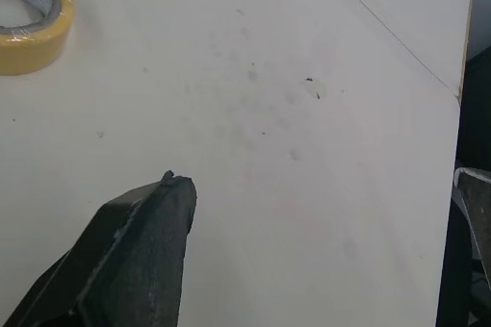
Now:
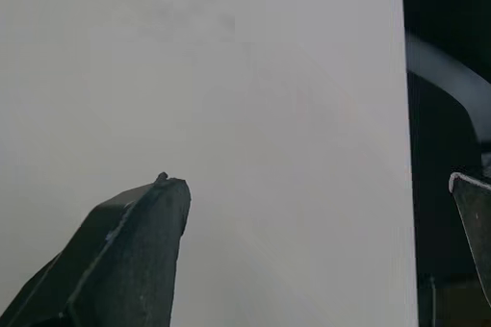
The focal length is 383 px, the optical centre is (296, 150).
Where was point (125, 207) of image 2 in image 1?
on the gripper
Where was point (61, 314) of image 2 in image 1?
on the gripper
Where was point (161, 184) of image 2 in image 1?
on the gripper
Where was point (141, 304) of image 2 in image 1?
on the gripper
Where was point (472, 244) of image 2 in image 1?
on the gripper
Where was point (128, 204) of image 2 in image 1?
on the gripper
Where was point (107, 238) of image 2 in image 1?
on the gripper
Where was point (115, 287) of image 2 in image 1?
on the gripper
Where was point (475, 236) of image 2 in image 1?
on the gripper
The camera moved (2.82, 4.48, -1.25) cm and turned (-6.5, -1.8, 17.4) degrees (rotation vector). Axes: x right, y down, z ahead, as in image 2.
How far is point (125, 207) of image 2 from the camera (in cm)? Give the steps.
Match in image 1: it moves with the camera, so can't triangulate
Estimated depth ≈ 7.1 cm
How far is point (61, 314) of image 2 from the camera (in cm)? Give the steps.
Match in image 1: it moves with the camera, so can't triangulate
Estimated depth ≈ 5.4 cm
